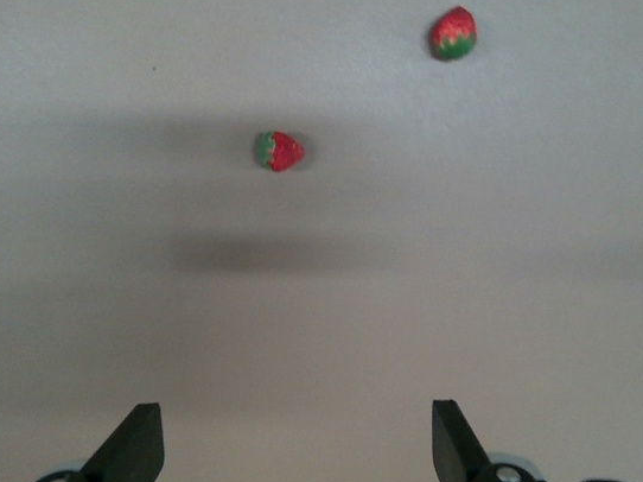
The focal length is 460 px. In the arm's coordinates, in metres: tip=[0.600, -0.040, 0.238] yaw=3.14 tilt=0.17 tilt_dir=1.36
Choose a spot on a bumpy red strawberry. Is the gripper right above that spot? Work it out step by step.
Bumpy red strawberry: at (452, 35)
Spot straight below the gripper: (322, 233)
Offset right in the image ~ 0.098 m
Offset up in the image ~ 0.152 m
Image right, in the arm's axes = (cos(yaw), sin(yaw)) = (cos(3.14), sin(3.14)) = (-1.000, 0.002)
Image up, in the arm's axes = (-sin(yaw), cos(yaw)) = (-0.002, -1.000)
Move = offset right * image right + offset up * image up = 0.098 * (-1.000, 0.002) + 0.152 * (-0.002, -1.000) = (-0.098, -0.152) m
Target = tip + move = (0.600, -0.040) + (-0.098, -0.152) = (0.502, -0.192) m
Length of the move = sqrt((-0.098)**2 + (-0.152)**2) = 0.181 m
Lined up (within 0.02 m)? 0.181 >= 0.02, so no
